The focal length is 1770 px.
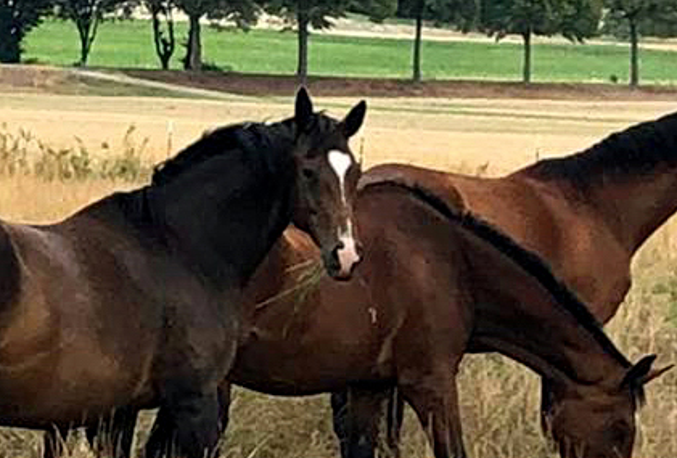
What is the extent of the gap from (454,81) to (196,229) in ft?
209

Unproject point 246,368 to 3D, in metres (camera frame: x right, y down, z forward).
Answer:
(-0.38, 0.58, 7.39)

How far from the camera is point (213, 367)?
21.1ft

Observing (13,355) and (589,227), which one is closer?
(13,355)

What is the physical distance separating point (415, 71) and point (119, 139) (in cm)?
4031

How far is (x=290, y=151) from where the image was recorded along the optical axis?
21.7ft

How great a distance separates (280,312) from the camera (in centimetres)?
727

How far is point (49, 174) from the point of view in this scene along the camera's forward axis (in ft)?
58.0

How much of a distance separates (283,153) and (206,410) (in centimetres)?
101

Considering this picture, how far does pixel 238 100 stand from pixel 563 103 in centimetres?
1296

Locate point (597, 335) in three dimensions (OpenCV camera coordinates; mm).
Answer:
(1071, 438, 7283)

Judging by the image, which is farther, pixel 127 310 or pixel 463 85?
pixel 463 85

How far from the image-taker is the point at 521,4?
79095 mm

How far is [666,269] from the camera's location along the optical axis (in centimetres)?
1339

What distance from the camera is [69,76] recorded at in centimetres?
6032

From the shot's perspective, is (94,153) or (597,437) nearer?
(597,437)

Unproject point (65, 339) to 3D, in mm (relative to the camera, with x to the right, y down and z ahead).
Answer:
(-931, 378, 6056)

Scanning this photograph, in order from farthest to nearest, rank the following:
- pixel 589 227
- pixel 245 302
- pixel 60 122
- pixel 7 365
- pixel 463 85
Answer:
1. pixel 463 85
2. pixel 60 122
3. pixel 589 227
4. pixel 245 302
5. pixel 7 365

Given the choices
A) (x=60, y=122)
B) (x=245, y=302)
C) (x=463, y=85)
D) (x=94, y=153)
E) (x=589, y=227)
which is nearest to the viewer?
(x=245, y=302)

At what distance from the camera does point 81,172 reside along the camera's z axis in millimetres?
17718

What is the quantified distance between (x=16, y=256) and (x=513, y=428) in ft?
11.1

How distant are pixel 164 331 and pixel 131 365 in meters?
0.20

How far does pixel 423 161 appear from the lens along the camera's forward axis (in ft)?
81.7
